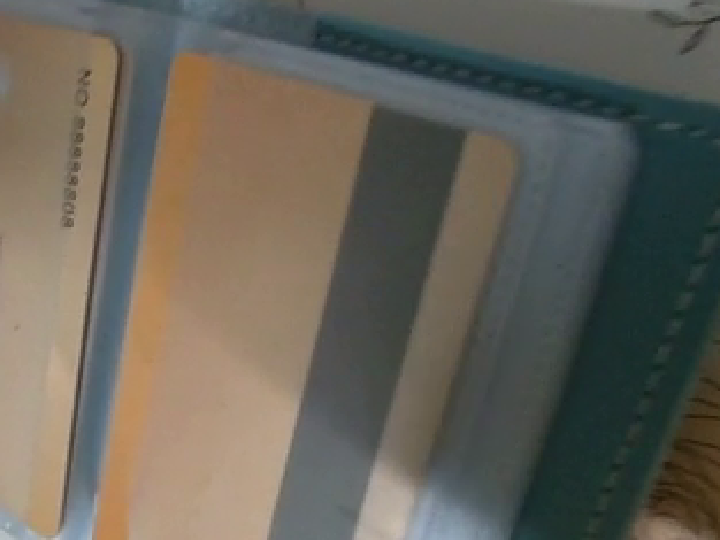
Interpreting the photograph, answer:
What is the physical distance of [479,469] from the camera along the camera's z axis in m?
0.107

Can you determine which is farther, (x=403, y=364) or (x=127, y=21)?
(x=127, y=21)

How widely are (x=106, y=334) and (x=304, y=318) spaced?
0.136 ft

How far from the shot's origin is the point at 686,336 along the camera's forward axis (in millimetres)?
104

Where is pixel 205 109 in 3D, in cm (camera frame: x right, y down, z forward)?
(-2.1, -2.2, 12.2)

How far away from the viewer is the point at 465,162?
10.4 centimetres

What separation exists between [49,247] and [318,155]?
0.054 metres

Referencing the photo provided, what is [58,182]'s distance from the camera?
0.138 metres

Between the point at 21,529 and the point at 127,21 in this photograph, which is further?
the point at 21,529

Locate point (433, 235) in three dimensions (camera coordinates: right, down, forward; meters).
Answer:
(0.008, -0.004, 0.106)

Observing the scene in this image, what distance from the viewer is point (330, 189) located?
11.3 centimetres

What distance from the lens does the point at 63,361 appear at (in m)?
0.144

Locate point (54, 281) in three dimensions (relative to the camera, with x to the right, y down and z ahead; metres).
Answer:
(-0.050, 0.002, 0.142)

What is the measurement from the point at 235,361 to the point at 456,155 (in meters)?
0.042

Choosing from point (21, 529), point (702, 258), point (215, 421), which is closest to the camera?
point (702, 258)

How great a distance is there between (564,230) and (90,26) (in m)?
0.077

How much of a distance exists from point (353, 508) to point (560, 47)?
62mm

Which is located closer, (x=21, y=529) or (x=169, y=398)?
(x=169, y=398)

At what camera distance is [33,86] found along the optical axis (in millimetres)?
138

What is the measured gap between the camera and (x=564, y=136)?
0.328ft

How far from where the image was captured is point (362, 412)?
0.113 metres

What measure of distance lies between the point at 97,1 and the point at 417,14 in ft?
0.168

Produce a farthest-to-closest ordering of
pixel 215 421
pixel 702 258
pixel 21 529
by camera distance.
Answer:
1. pixel 21 529
2. pixel 215 421
3. pixel 702 258
